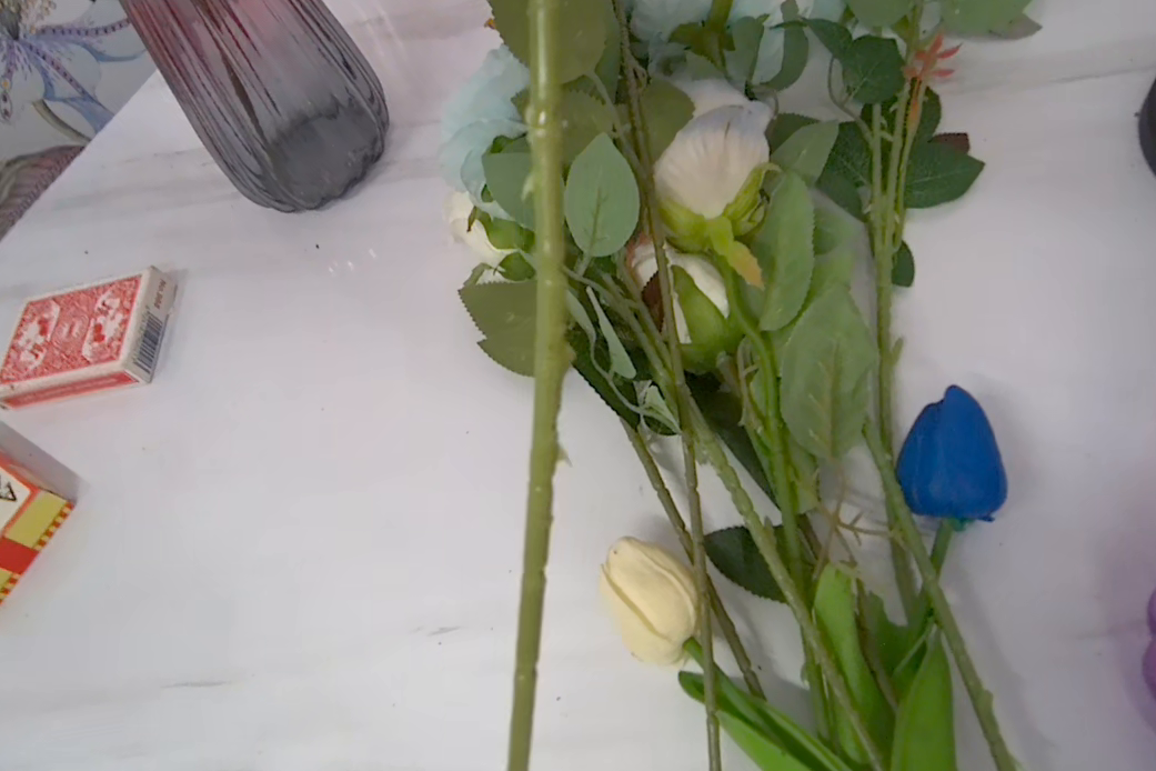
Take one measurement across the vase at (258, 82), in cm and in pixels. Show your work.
Real size ≈ 9.3 cm
Opposite edges: (192, 125), (342, 29)
Size in the image = √((342 - 192)² + (125 - 29)²) = 178 px
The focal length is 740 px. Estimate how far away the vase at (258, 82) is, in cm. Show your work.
Distance from the camera = focal length × real size / size in the image = 740 × 9.3 / 178 = 38.7 cm
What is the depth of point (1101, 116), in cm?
33.7
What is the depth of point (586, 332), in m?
0.30
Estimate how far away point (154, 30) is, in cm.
36.0
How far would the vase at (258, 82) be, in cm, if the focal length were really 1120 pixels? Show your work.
Distance from the camera = focal length × real size / size in the image = 1120 × 9.3 / 178 = 58.5 cm
